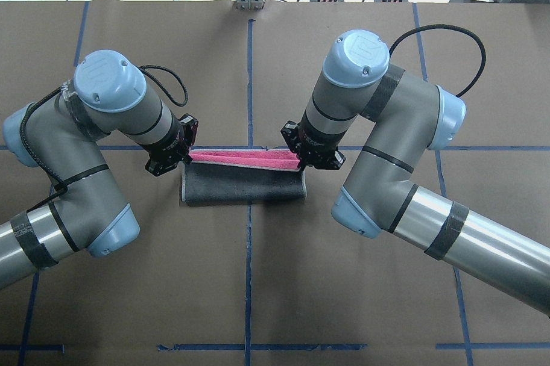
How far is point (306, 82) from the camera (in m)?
0.957
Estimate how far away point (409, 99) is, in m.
0.541
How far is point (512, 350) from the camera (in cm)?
76.0
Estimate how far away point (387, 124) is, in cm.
55.8
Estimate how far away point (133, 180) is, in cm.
86.6
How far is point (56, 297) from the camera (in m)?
0.786
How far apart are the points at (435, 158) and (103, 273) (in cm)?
71.1
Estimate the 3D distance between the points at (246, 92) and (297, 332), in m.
0.524
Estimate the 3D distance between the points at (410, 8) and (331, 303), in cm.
75.0
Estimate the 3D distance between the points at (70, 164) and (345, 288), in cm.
52.1
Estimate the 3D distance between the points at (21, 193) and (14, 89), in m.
0.257
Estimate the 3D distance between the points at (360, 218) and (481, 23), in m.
0.762
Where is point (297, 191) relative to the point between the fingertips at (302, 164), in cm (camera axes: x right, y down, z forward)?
-0.9, 5.4, 0.6
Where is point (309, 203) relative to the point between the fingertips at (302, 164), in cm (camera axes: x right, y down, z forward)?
1.6, 7.7, 1.5
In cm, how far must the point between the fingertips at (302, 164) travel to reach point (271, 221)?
12.9
